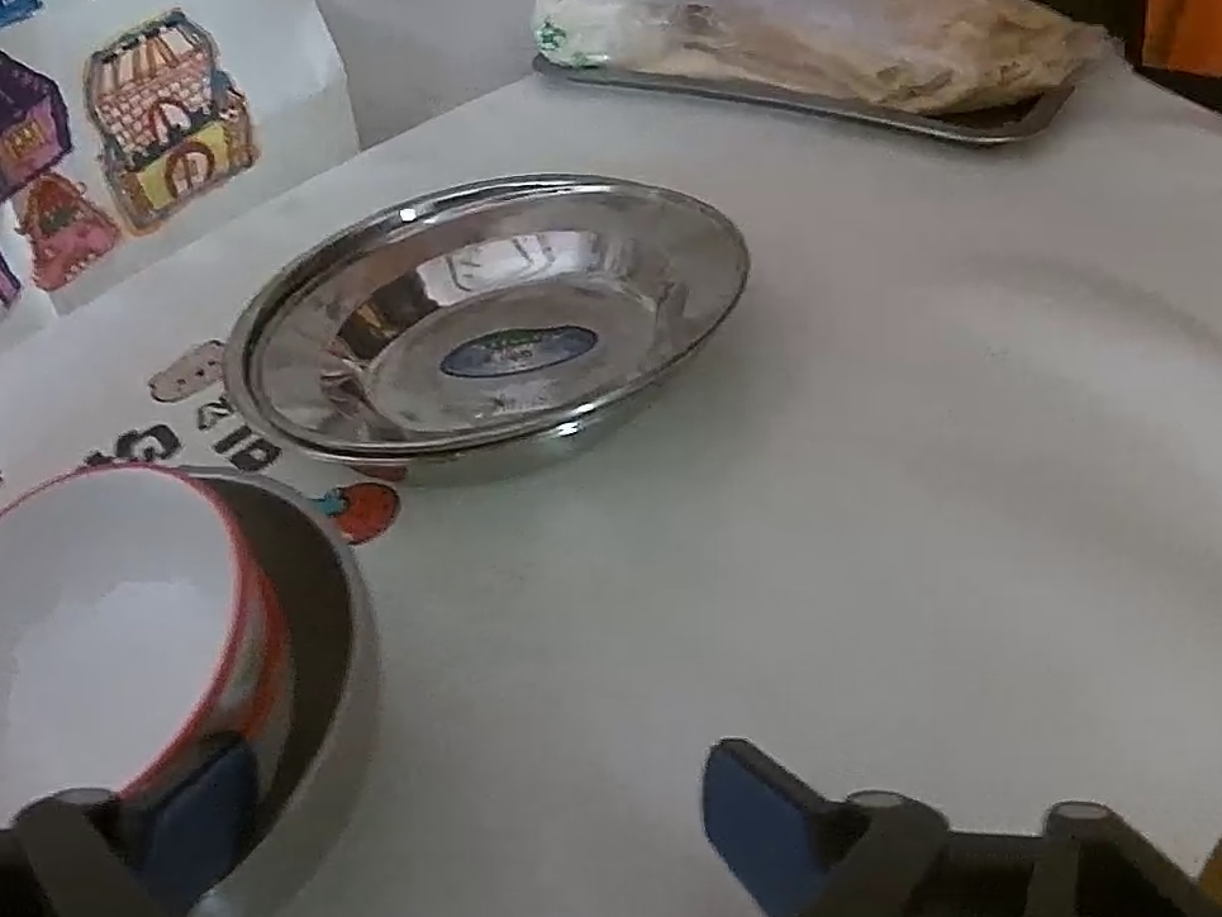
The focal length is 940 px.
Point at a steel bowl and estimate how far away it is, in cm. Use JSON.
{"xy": [475, 329], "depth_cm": 31.4}
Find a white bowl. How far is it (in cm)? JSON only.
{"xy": [117, 575], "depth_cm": 17.1}
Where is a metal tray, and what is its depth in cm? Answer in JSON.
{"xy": [1009, 123], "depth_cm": 34.0}
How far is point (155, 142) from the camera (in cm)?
42.4
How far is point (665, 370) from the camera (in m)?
0.228
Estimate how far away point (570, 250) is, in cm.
31.9
